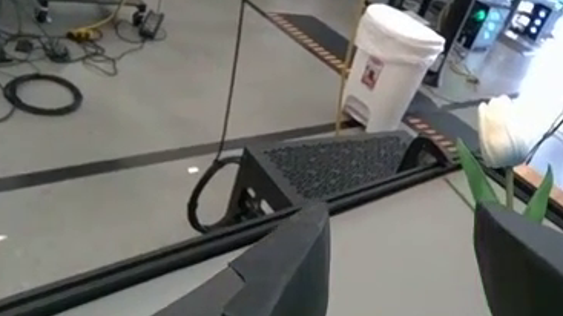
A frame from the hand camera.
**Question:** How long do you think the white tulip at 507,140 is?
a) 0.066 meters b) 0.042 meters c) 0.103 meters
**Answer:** b

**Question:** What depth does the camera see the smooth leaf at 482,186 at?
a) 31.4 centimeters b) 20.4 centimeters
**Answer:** a

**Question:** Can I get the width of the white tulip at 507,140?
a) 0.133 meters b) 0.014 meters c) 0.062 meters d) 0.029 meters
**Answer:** d

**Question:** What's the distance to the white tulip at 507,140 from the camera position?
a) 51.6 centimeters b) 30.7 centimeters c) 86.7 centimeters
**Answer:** b

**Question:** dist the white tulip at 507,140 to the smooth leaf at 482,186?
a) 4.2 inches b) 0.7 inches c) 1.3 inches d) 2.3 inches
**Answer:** c

